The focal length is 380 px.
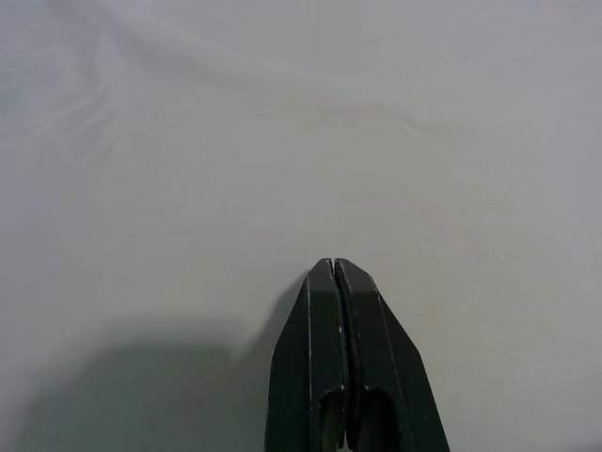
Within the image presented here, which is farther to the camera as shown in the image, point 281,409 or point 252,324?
point 252,324

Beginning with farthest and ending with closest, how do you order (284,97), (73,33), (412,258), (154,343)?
(73,33), (284,97), (412,258), (154,343)

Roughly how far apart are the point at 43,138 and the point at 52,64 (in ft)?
0.182

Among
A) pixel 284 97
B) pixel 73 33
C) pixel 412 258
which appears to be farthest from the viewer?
pixel 73 33

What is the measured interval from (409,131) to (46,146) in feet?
0.493

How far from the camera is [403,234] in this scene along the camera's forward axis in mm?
130

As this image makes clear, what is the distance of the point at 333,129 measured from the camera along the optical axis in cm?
16.0

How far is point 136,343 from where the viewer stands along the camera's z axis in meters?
0.104

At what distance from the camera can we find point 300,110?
0.166 meters

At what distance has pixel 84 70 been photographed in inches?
7.15

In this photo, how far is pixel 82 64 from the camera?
185mm

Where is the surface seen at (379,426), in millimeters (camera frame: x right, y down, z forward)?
(14, 35, 65)

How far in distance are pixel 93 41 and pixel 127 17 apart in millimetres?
26

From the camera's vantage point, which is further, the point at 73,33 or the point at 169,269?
the point at 73,33

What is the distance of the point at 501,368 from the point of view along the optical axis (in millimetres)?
107

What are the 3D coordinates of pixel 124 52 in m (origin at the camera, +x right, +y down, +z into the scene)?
(-0.088, -0.086, 0.189)

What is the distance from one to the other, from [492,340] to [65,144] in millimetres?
171

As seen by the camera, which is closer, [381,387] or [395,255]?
[381,387]

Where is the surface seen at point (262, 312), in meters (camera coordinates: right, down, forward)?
(-0.011, 0.026, 0.110)

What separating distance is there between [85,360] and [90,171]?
2.93 inches

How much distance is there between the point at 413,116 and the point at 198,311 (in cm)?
12.5

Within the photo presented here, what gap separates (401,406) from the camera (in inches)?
2.40

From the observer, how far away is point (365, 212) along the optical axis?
0.134 meters
